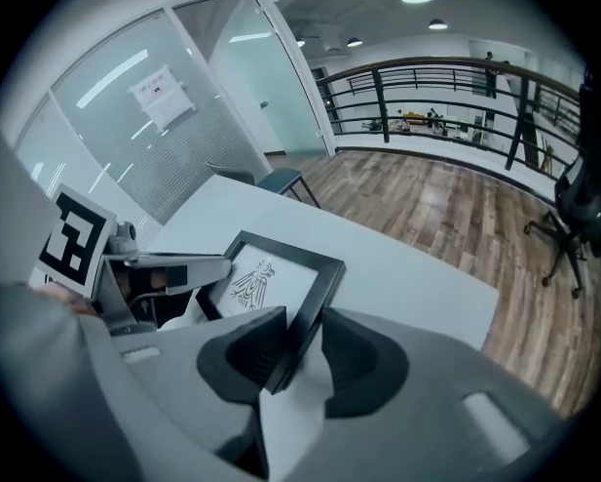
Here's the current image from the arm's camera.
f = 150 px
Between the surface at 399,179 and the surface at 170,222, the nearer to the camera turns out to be the surface at 170,222.
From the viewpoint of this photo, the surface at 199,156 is 1.07 m away.
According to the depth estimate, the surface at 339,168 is 1.86 m from the camera.
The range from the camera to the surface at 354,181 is 1.58 m.
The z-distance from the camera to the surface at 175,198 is 1.09 m.
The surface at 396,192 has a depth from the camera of 1.25 m.
